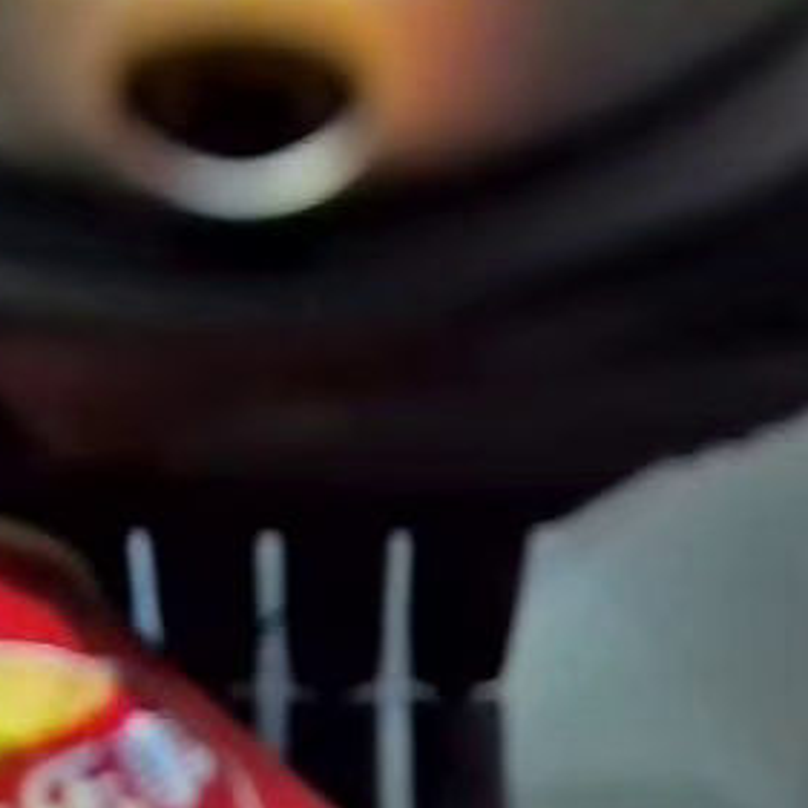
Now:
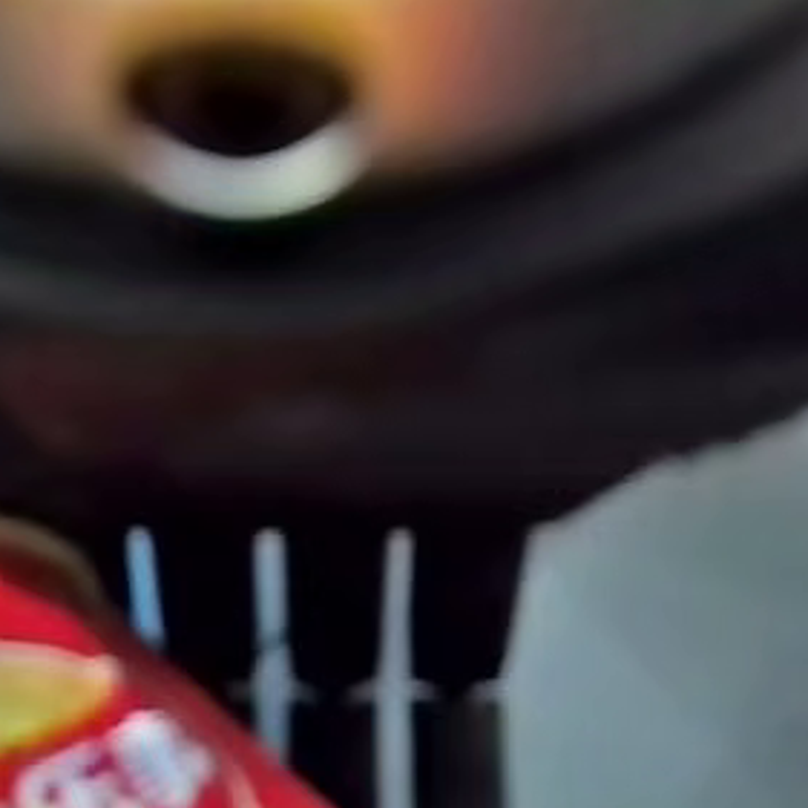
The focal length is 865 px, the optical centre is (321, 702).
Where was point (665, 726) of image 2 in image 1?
[695, 767]
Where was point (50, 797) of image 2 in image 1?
moved
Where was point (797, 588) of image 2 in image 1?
out of view
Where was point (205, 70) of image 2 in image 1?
on the gripper
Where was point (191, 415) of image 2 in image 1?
on the gripper
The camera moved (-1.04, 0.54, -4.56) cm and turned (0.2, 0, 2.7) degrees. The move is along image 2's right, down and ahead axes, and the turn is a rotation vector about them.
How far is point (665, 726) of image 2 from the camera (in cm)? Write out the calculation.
Match in image 1: (695, 767)
Lens distortion: small
Without the rotation = (695, 767) rotated by (-0.2, 0, -2.7) degrees = (698, 752)
Disparity in x = 698 - 665 = 33 px
Pixels from centre = 698 - 321 = 377 px
Depth = (focal length · move right - pixels from centre · move ahead) / disparity = (865 · (-1.04) - 377 · (-4.56)) / 33 = (-899.6 - (-1719.12)) / 33 = 819.52 / 33 = 24.8 cm
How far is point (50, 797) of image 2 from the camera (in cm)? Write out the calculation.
Match in image 1: it moved, so can't triangulate
Depth by eye ≈ 7.8 cm
